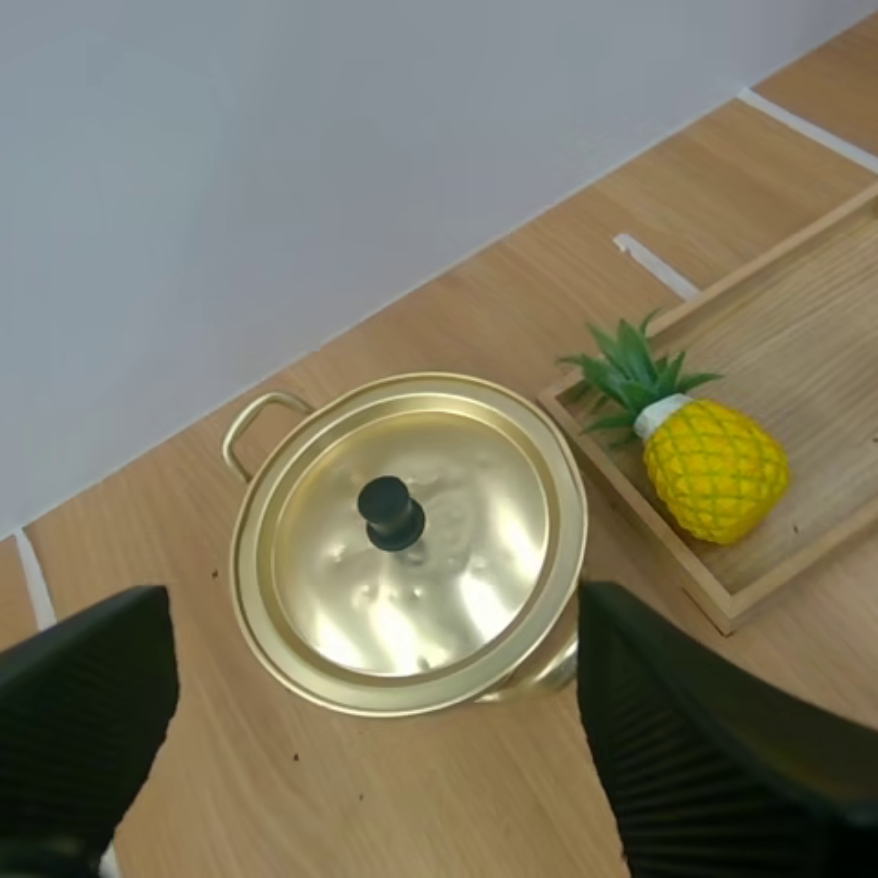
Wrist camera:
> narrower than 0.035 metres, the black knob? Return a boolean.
True
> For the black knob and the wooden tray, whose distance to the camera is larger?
The farther one is the wooden tray.
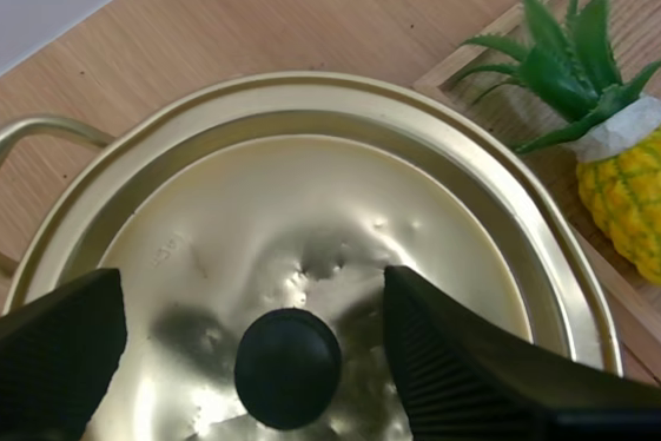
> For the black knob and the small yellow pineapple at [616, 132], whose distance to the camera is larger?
The farther one is the small yellow pineapple.
